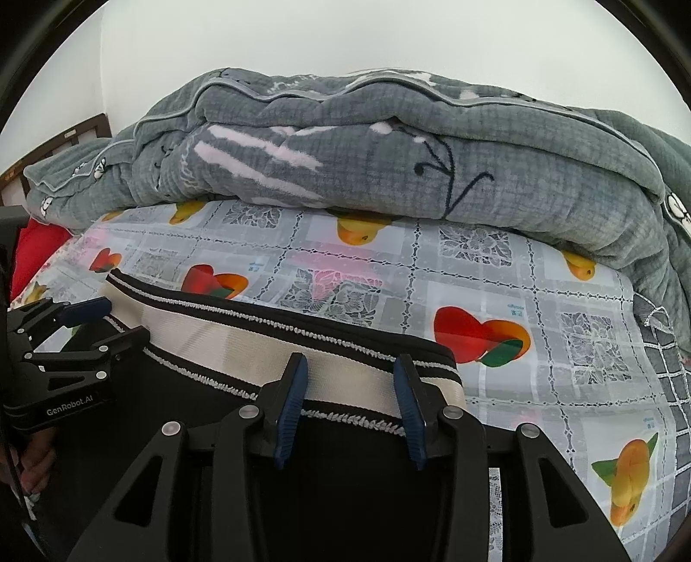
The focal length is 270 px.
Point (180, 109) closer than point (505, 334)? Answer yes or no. No.
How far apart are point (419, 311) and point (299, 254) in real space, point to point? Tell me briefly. Roughly 12.2 centimetres in a straight line.
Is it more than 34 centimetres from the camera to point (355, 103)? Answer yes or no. No.
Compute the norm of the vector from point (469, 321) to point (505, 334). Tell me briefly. Just about 3.2 centimetres.
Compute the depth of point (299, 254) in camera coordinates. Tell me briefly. Roughly 24.5 centimetres from the viewpoint.
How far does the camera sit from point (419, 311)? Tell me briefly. Roughly 20.1 centimetres from the viewpoint.
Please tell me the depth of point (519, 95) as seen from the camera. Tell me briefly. Close to 16.8 centimetres.
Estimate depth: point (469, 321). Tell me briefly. Estimated at 19.2 centimetres.
